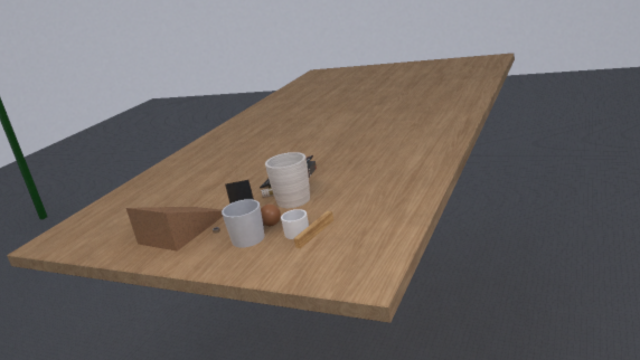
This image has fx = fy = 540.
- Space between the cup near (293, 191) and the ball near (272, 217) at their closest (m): 0.046
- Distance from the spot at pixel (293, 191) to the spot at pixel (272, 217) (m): 0.090
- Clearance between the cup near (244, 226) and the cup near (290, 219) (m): 0.037
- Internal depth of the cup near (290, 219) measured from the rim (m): 0.029
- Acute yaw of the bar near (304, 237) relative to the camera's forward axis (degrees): 39
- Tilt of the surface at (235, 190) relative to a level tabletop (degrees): 90
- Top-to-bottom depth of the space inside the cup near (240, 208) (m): 0.058
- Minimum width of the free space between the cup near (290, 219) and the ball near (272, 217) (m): 0.026
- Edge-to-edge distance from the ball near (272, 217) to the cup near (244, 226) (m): 0.007
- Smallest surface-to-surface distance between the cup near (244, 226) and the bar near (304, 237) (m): 0.077
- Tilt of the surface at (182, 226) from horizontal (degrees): 90
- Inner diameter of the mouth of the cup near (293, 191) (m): 0.075
